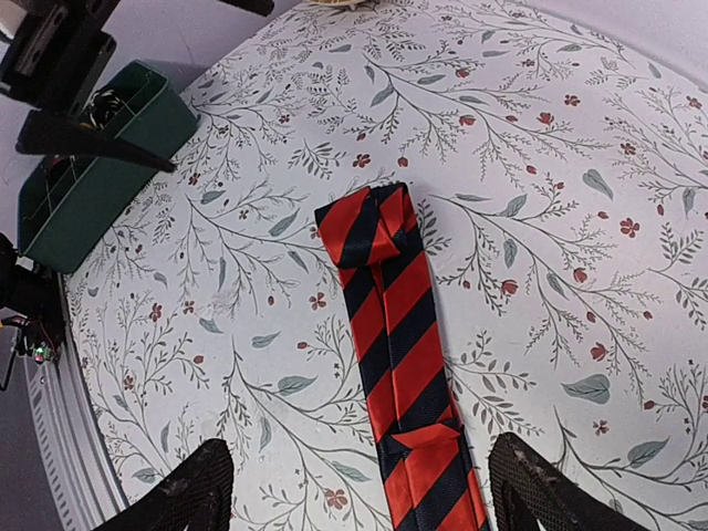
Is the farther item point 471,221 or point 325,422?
point 471,221

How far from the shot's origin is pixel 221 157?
408 mm

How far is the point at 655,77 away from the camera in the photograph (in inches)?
10.85

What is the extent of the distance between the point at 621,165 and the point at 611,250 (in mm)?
84

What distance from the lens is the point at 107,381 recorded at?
32.4cm

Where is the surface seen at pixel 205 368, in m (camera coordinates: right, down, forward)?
(-0.127, 0.090, 0.294)

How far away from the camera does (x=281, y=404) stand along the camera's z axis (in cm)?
26.1

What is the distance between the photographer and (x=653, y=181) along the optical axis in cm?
23.8

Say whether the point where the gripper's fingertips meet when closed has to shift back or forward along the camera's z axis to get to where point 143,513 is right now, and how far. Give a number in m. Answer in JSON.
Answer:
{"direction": "back", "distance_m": 0.039}

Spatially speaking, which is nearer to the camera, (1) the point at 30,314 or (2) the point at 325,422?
(2) the point at 325,422

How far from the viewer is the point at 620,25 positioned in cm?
30.9

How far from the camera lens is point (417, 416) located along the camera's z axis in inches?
8.58

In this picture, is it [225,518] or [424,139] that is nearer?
[225,518]

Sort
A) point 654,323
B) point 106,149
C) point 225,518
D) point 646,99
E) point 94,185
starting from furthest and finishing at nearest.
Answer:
point 94,185, point 646,99, point 654,323, point 106,149, point 225,518

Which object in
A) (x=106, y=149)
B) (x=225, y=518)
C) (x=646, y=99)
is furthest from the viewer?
(x=646, y=99)

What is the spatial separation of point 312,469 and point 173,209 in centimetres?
31.8

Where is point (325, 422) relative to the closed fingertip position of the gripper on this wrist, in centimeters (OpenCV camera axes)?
(-2.2, 5.8, 15.2)

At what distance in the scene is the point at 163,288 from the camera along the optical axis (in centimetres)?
35.0

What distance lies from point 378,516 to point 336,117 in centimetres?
35.8

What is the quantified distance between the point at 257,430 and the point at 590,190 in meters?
0.316

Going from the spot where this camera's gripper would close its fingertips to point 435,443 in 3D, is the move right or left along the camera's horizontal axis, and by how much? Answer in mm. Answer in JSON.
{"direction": "right", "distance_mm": 46}

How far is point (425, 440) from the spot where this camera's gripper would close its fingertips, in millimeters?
133

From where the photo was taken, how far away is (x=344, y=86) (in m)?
0.395

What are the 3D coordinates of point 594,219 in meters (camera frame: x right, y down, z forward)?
(0.180, -0.032, 0.245)

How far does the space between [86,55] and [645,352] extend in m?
0.373

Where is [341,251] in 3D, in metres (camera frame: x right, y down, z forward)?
(-0.010, -0.007, 0.254)

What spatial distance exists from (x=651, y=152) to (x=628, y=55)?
0.489 ft
